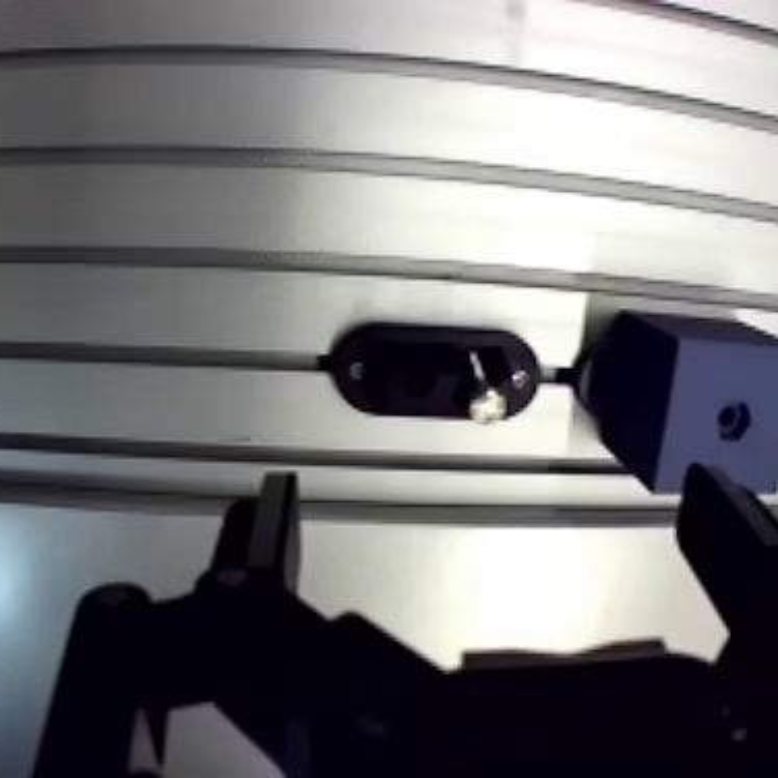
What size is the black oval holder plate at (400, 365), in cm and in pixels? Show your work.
Actual span ~ 10.8 cm
Opposite edges: (325, 366), (538, 377)
Span in the image = sqrt((538 - 325)**2 + (377 - 366)**2) = 213 px
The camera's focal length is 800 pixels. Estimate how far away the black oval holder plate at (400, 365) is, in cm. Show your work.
Distance = focal length * actual span / span in the image = 800 * 10.8 / 213 = 40.6 cm
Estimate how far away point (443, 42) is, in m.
0.357
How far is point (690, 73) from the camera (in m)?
0.366
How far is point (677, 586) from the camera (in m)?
0.438
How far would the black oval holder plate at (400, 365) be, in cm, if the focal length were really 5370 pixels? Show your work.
Distance = focal length * actual span / span in the image = 5370 * 10.8 / 213 = 272.3 cm
